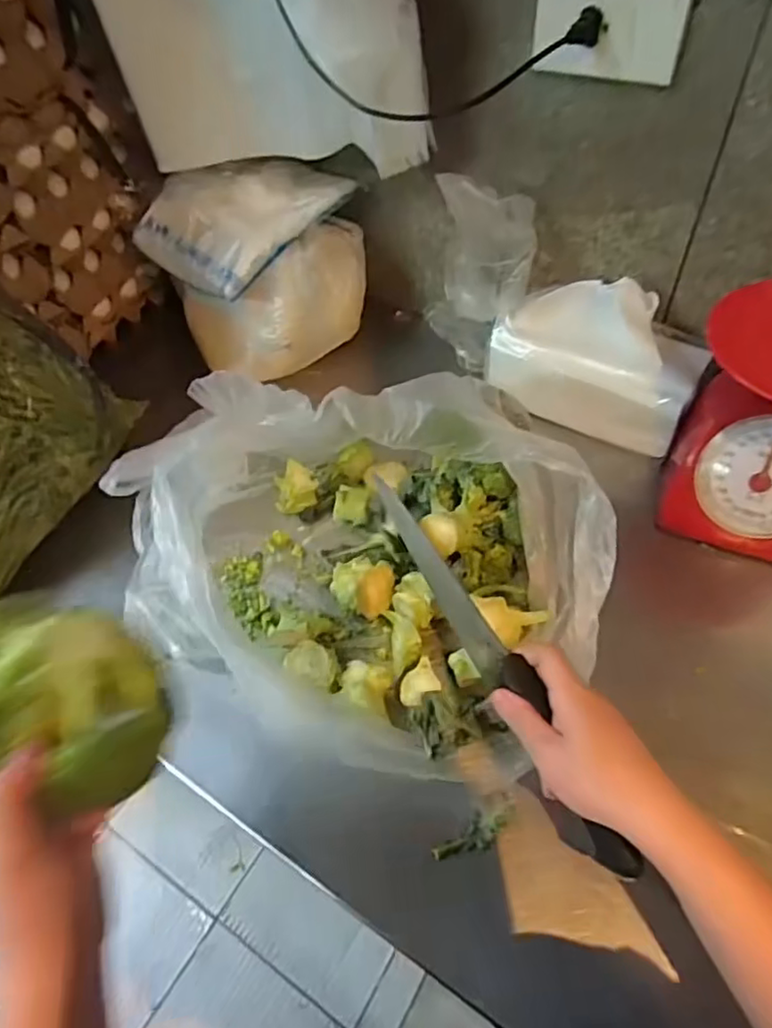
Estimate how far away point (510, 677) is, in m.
0.425
